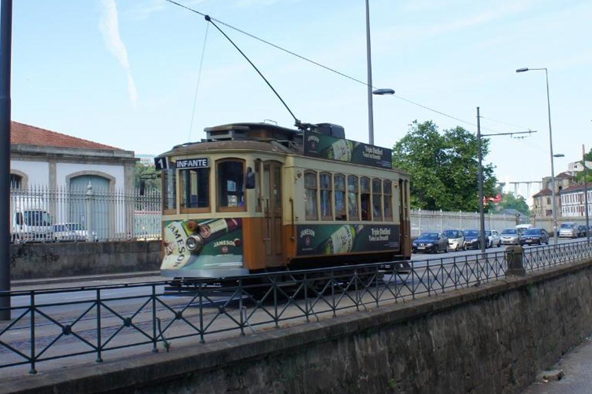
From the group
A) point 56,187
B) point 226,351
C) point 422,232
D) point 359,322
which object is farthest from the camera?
point 422,232

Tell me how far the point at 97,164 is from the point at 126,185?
1407 mm

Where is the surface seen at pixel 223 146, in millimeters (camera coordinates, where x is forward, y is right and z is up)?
(16179, -1398, 986)

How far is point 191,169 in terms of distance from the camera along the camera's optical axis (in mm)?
16322

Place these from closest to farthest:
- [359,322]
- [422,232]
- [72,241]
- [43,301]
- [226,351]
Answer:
[226,351] → [359,322] → [43,301] → [72,241] → [422,232]

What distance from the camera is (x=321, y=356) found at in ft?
42.6

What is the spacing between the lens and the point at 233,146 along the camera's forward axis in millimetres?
16145

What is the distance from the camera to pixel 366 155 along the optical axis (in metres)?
20.6

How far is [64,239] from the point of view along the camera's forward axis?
77.3 ft

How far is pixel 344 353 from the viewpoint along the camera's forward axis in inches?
539

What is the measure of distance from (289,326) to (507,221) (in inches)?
2555

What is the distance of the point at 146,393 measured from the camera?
369 inches

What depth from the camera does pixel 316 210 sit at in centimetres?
1796

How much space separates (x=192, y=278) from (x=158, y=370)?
6497 mm

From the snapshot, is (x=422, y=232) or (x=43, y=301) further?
(x=422, y=232)

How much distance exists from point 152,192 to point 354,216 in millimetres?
10128

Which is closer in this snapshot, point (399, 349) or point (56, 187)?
point (399, 349)

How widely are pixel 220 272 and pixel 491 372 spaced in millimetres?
8524

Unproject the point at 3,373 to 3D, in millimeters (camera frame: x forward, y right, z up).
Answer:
(8822, -3035, -1828)

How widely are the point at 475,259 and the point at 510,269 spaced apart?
2.67 meters

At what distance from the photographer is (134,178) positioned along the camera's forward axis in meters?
34.0

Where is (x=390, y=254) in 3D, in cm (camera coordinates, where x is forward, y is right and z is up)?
(2212, 250, -151)

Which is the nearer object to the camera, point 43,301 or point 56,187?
point 43,301
